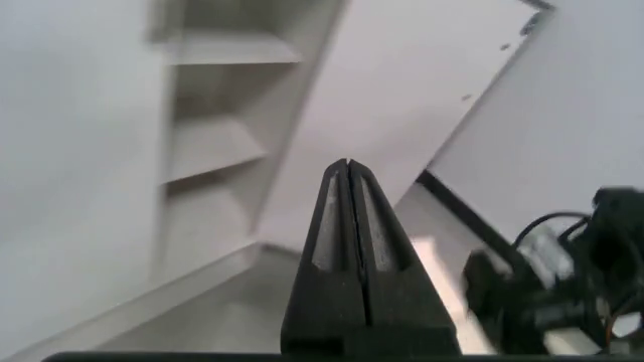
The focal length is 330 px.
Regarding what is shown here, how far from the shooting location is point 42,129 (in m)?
0.248

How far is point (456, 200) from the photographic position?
1.190 meters

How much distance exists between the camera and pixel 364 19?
38.5 cm

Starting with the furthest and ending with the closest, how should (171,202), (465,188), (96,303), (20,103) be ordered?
(465,188)
(171,202)
(96,303)
(20,103)

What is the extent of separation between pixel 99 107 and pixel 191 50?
0.095 metres

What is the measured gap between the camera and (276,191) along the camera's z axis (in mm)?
536

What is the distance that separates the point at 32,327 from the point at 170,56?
34.2 cm

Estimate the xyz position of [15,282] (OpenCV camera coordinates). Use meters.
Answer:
(-0.294, 0.094, 0.311)

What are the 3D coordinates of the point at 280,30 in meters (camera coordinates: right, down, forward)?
(-0.057, -0.217, 0.457)

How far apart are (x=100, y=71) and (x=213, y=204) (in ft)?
1.160

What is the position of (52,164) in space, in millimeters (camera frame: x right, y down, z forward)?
(-223, -17, 269)

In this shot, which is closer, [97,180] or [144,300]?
[97,180]

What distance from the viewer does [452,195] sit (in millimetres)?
1195

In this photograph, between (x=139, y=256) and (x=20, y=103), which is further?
(x=139, y=256)

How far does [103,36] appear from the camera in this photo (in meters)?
0.240

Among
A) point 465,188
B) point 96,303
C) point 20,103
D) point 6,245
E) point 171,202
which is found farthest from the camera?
point 465,188

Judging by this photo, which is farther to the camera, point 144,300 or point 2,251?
point 144,300

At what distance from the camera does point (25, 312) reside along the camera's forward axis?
1.123 feet

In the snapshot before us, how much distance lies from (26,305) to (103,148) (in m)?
0.199

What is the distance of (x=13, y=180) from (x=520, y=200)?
1243mm

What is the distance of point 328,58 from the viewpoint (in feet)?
1.343

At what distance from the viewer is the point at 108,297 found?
0.419m

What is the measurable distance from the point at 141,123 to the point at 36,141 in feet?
0.257
